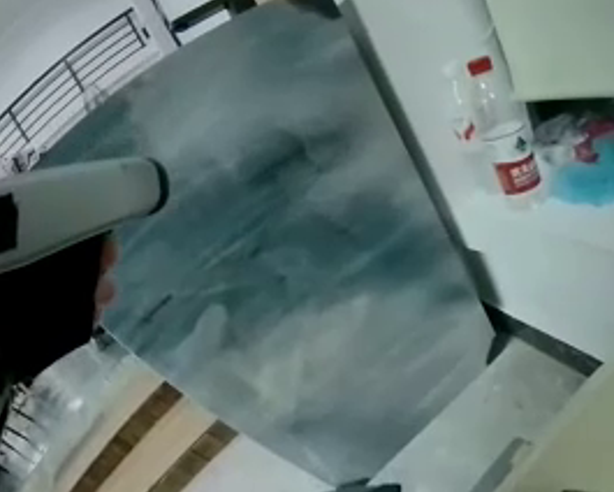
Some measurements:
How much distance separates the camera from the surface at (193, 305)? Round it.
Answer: Somewhere near 0.53 m.
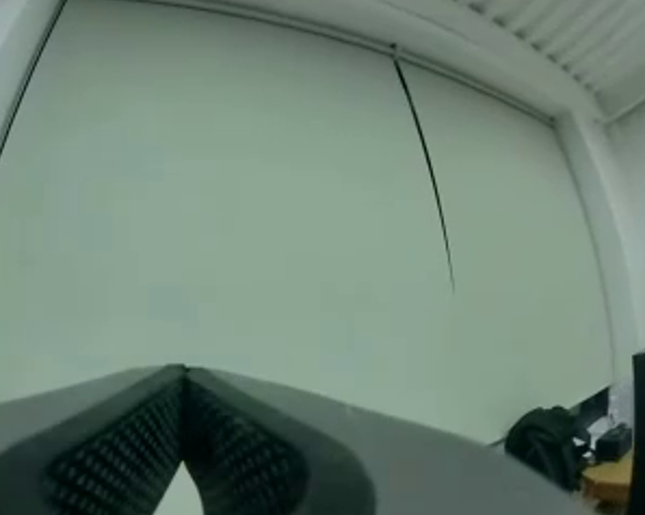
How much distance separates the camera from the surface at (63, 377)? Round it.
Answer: Somewhere near 0.64 m.
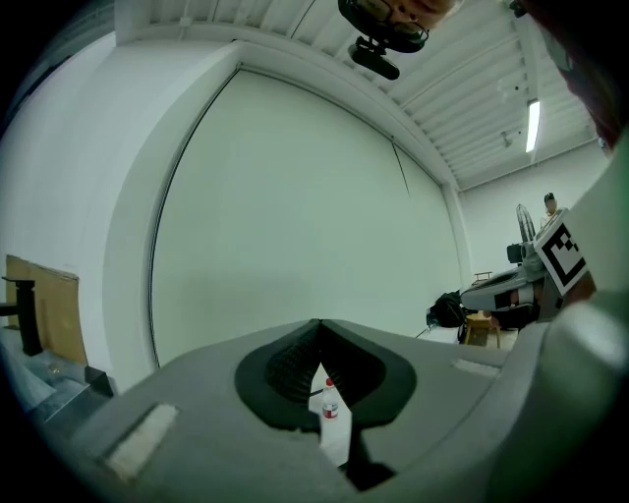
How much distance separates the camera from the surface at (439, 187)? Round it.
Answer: Somewhere near 2.09 m.
